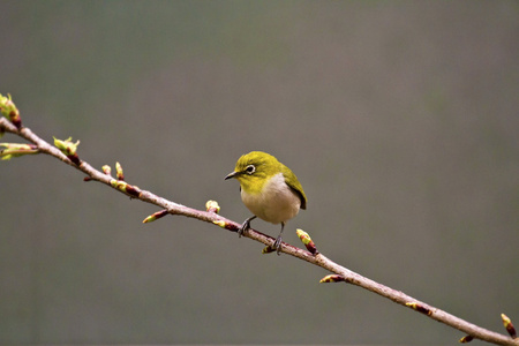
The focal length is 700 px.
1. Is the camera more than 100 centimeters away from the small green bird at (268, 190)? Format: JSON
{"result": false}
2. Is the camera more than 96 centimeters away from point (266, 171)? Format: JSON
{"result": false}
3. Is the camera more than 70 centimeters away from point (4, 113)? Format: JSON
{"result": false}
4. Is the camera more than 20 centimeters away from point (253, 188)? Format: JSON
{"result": true}
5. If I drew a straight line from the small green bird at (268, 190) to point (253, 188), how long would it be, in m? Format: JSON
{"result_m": 0.011}
